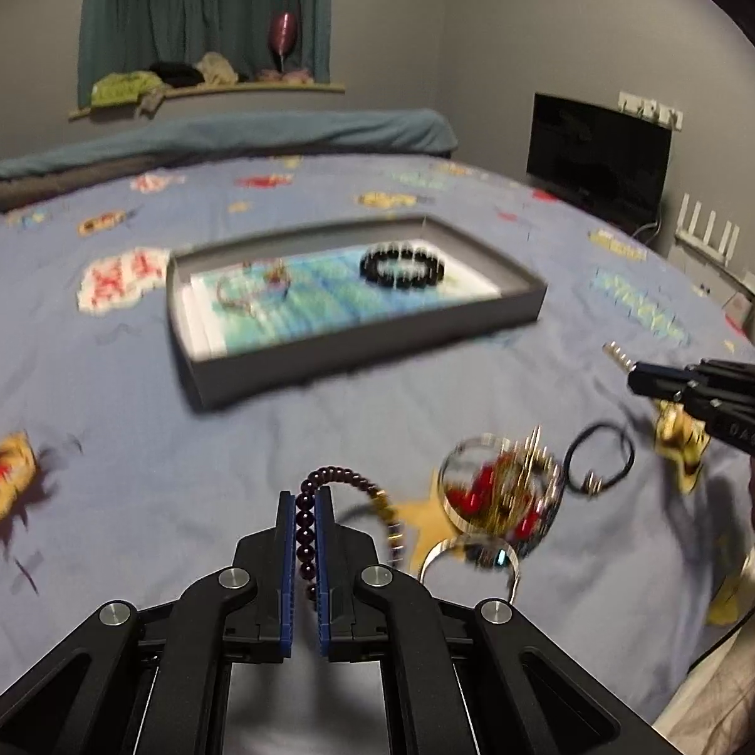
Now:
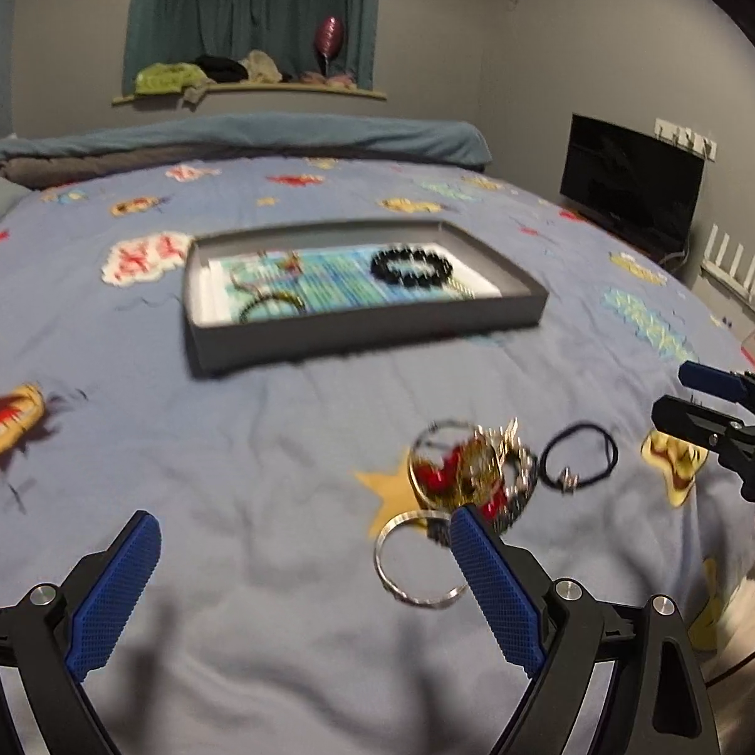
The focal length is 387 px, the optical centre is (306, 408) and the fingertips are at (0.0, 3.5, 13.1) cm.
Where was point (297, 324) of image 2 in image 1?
[301, 347]
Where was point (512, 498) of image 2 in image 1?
[543, 511]
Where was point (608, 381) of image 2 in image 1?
[614, 373]
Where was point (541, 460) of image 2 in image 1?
[564, 467]
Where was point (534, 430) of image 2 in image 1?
[554, 435]
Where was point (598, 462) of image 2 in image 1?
[616, 461]
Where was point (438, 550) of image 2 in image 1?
[477, 575]
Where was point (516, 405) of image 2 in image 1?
[533, 411]
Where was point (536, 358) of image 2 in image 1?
[543, 357]
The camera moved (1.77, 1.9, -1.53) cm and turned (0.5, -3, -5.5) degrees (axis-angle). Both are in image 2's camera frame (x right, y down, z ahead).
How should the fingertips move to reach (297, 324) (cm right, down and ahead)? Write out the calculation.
Same point in image 1: (301, 347)
Lens distortion: small
Without the rotation = (301, 347) rotated by (-0.5, 3, 5.5) degrees = (327, 351)
Disparity in x = 327 − 297 = 30 px
Pixels from centre = 327 − 306 = 21 px
Depth = (focal length × move right − pixels from centre × move ahead) ÷ disparity = (387 × 1.77 − 21 × (-1.53)) ÷ 30 = (684.99 − (-32.13)) ÷ 30 = 717.12 ÷ 30 = 23.9 cm
Right of the camera = (x − centre x) × depth ÷ focal length = (297 − 306) × 23.9 ÷ 387 = -0.6 cm
Down from the camera = (y − centre y) × depth ÷ focal length = (324 − 408) × 23.9 ÷ 387 = -5.2 cm
From the fingertips = (right, down, depth) − fingertips = (-0.6, -5.2, 23.9) − (0.0, 3.5, 13.1) = (-0.6, -8.7, 10.8) cm
Is that point where the fingertips would close? no
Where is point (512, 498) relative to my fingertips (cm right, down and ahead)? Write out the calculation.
Same point in image 1: (543, 511)
Lens distortion: too large to triangulate
Depth by eye ≈ 17.0 cm
Right of the camera ≈ 10.3 cm
Down from the camera ≈ 4.5 cm
From the fingertips = (right, down, depth) − fingertips = (10.3, 4.5, 17.0) − (0.0, 3.5, 13.1) = (10.3, 1.0, 3.9) cm
Is that point where the fingertips would close? no
